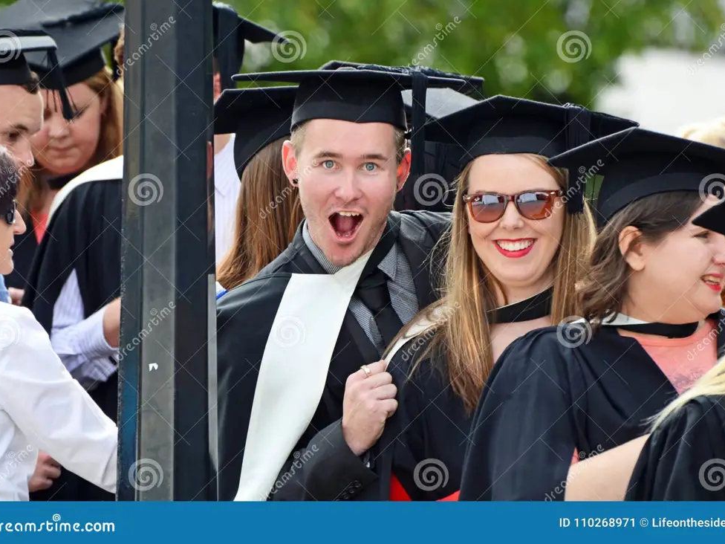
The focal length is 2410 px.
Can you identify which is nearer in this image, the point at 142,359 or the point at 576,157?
the point at 142,359

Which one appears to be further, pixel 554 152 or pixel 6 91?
pixel 6 91

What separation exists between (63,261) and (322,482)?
2.52m

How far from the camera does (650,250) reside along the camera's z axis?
636cm

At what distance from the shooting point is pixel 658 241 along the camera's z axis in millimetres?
6352

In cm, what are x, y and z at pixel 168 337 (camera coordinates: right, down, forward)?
(-41, 14, 505)

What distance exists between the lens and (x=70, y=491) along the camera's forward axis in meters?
8.34

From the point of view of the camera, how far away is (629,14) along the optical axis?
16220 mm

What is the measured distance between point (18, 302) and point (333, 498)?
266 cm

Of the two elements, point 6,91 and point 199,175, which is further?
point 6,91

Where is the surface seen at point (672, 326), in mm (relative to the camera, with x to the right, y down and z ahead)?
(819, 144, 6356)

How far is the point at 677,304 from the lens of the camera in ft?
20.8

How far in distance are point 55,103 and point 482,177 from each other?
9.14ft

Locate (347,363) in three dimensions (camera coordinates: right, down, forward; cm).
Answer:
(-4, 26, 686)

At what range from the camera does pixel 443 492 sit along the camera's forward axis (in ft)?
21.5

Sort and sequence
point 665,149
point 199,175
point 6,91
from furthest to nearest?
point 6,91
point 665,149
point 199,175

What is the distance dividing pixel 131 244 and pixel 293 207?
272cm

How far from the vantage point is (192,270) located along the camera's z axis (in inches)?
199

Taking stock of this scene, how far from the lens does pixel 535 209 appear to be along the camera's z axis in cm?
663

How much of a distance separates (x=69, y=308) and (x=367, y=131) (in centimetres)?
214

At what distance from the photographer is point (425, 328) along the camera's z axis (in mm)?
6789

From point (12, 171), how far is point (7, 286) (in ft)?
7.55

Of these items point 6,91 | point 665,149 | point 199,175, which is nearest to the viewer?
point 199,175
